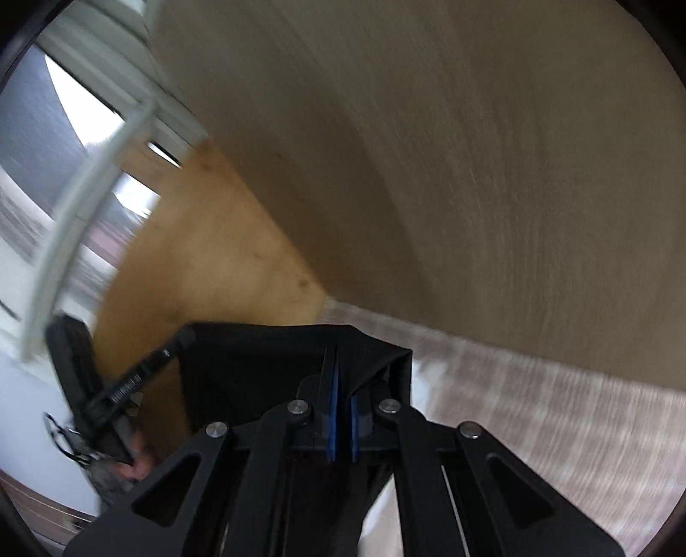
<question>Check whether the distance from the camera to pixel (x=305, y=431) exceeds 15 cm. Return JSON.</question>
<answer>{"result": false}</answer>
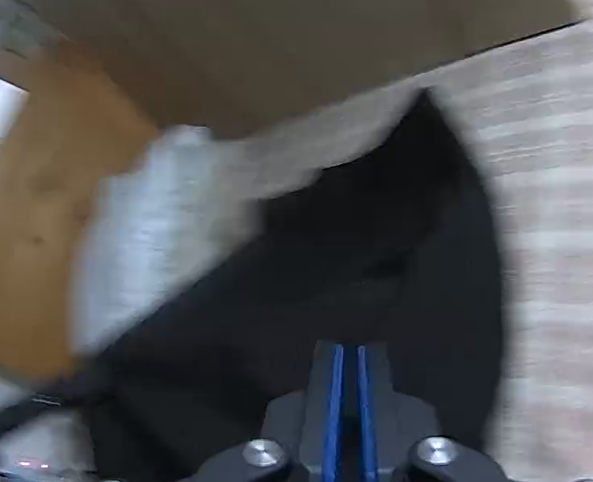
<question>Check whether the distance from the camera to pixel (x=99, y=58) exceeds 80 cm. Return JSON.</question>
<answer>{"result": false}</answer>
